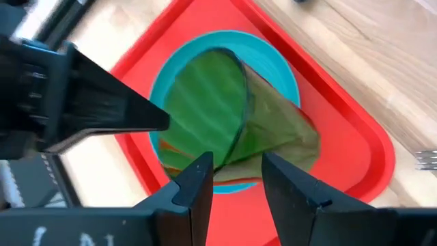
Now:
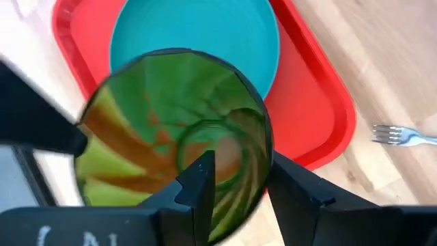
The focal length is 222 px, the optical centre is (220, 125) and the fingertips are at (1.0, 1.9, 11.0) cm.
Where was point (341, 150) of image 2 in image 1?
[385, 183]
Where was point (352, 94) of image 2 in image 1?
[384, 123]
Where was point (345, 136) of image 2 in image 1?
[387, 167]
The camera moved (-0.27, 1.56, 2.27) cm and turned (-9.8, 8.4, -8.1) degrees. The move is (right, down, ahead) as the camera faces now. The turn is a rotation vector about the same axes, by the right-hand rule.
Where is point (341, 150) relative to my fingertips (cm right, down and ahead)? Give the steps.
Match in image 1: (385, 183)
Lens distortion: small, but the parallax is too slight for a reliable depth
Depth ≈ 28.6 cm
Right of the camera = (x − centre x) × depth ÷ focal length = (341 − 220) × 28.6 ÷ 222 = 15.6 cm
Down from the camera = (y − centre y) × depth ÷ focal length = (150 − 125) × 28.6 ÷ 222 = 3.2 cm
From the fingertips = (right, down, depth) − fingertips = (15.6, 3.2, 28.6) − (1.0, 1.9, 11.0) = (14.6, 1.3, 17.6) cm
Between the fingers? no
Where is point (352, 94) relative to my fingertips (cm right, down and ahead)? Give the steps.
Match in image 1: (384, 123)
Lens distortion: small, but the parallax is too slight for a reliable depth
Depth ≈ 30.0 cm
Right of the camera ≈ 18.1 cm
Down from the camera ≈ -4.2 cm
From the fingertips = (right, down, depth) − fingertips = (18.1, -4.2, 30.0) − (1.0, 1.9, 11.0) = (17.1, -6.1, 19.0) cm
Between the fingers? no
